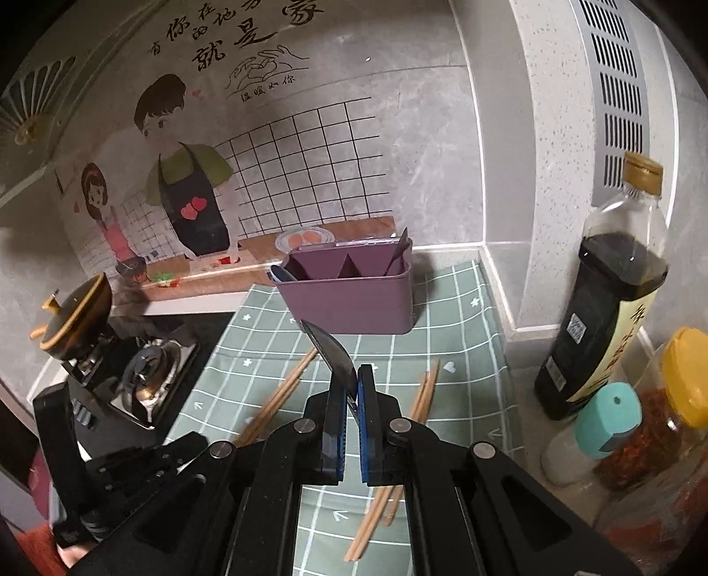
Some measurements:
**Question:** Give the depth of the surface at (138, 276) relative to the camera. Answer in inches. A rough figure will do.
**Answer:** about 26 inches

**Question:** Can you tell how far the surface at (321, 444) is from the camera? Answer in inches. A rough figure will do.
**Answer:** about 3 inches

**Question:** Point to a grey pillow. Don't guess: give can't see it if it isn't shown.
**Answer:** can't see it

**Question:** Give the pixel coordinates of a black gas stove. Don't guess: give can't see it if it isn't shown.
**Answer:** (146, 377)

